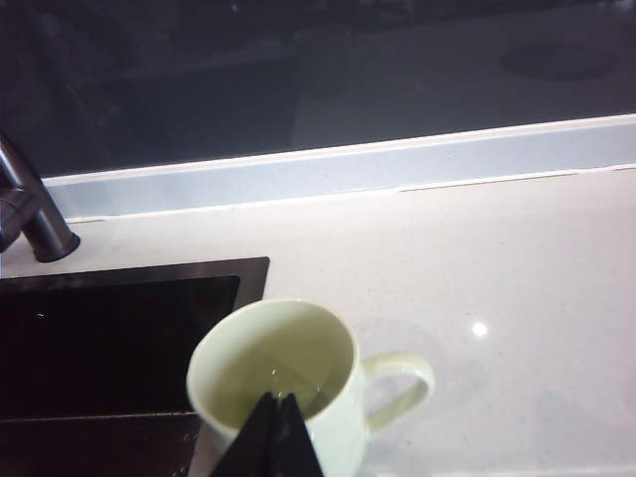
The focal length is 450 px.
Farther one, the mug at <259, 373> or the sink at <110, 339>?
sink

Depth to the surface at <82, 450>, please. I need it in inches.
12.0

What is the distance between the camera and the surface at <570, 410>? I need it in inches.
11.2

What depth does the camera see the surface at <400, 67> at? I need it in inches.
18.0

